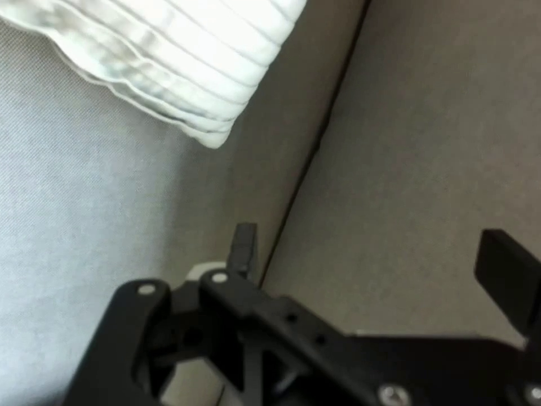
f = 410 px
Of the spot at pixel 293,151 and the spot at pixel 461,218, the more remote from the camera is the spot at pixel 293,151.
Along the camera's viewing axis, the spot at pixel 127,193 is thirty-one centimetres out.
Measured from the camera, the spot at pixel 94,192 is thirty centimetres away.
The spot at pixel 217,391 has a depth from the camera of forty-nine centimetres.
